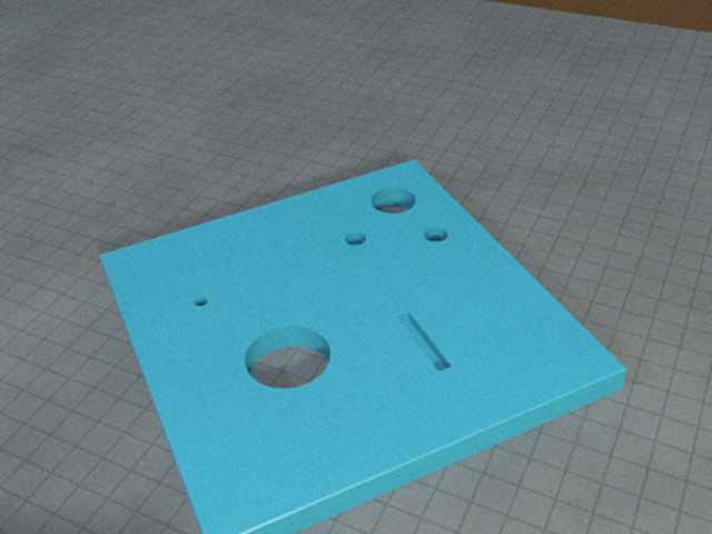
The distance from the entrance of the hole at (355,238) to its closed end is 0.6 cm.
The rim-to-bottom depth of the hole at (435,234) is 0.7 cm.
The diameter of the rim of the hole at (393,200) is 1.9 cm.
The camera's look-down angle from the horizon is 40°.
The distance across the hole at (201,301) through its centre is 0.5 cm.
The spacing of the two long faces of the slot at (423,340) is 0.5 cm.
